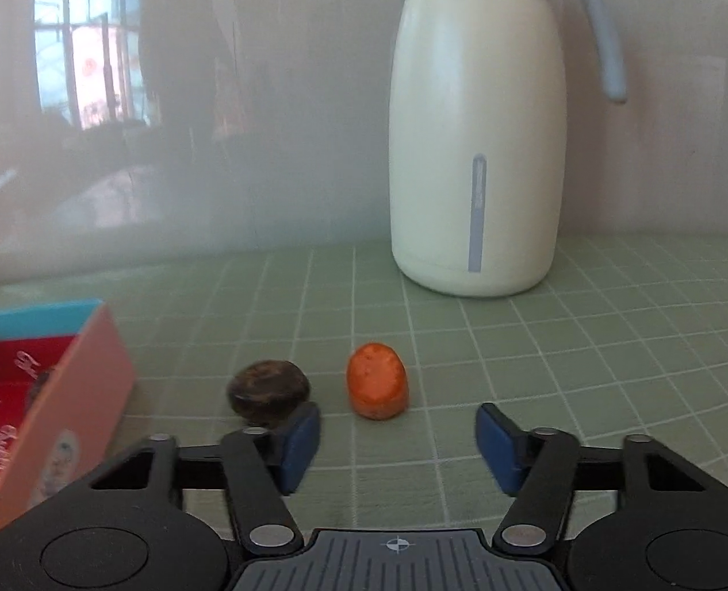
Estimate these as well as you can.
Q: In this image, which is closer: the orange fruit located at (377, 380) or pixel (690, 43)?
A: the orange fruit located at (377, 380)
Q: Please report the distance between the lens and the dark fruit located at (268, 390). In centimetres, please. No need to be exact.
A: 19 cm
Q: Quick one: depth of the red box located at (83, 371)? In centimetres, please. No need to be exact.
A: 18 cm
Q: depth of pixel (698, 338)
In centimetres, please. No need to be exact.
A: 22 cm
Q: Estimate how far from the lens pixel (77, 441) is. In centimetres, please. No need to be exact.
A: 16 cm
